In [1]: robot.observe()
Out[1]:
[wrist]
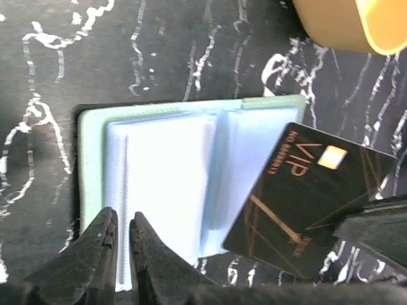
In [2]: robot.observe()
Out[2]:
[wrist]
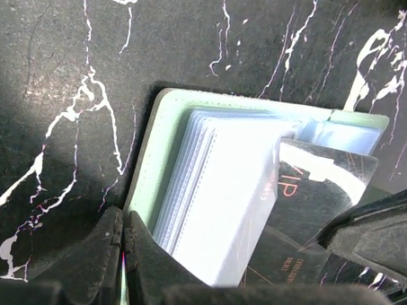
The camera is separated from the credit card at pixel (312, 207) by 191 millimeters.
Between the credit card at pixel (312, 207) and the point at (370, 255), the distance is 38 millimeters.
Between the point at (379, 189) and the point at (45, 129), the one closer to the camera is the point at (45, 129).
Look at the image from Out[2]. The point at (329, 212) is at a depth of 194 millimeters.
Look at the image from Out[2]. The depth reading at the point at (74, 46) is 108 millimeters.
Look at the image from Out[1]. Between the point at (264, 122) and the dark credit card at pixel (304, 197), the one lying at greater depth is the point at (264, 122).
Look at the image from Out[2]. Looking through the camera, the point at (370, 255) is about 199 millimeters away.
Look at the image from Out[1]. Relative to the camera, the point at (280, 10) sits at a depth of 238 millimeters.
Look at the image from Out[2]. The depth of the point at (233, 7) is 140 millimeters.
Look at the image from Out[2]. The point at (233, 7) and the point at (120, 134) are 59 millimeters apart.
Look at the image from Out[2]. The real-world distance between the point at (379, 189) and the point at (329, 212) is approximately 115 millimeters.
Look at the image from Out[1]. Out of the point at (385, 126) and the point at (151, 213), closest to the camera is the point at (151, 213).
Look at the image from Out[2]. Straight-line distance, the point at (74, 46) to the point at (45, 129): 26 millimeters.
